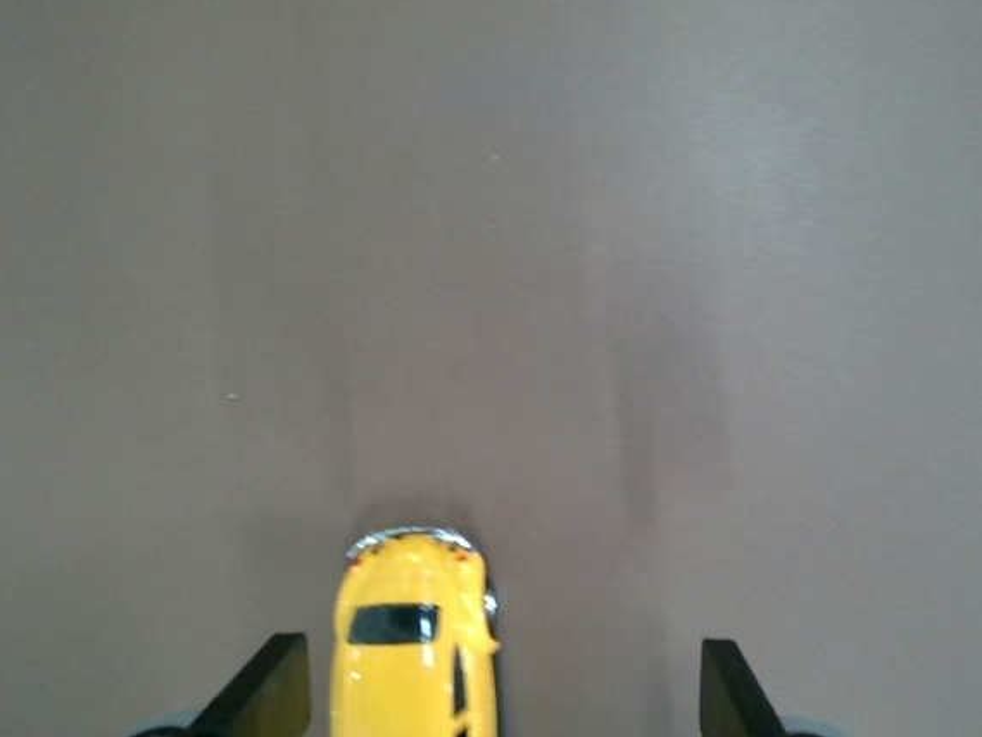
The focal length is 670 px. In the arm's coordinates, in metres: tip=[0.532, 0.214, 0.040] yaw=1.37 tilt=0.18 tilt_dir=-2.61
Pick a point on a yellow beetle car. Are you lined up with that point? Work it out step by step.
Yellow beetle car: pixel (418, 686)
Spot straight below the gripper: (536, 604)
Offset right in the picture ~ -0.026 m
Offset up in the picture ~ -0.011 m
Picture right, in the arm's axes = (cos(yaw), sin(yaw)) = (cos(1.37), sin(1.37)) = (0.199, 0.980)
Picture up, in the arm's axes = (-sin(yaw), cos(yaw)) = (-0.980, 0.199)
Move = offset right * picture right + offset up * picture up = -0.026 * (0.199, 0.980) + (-0.011) * (-0.980, 0.199) = (0.006, -0.028) m
New position = tip + move = (0.532, 0.214) + (0.006, -0.028) = (0.538, 0.186) m
Distance to move = sqrt(0.006**2 + (-0.028)**2) = 0.029 m
Lined up (within 0.02 m)? 0.029 >= 0.02, so no
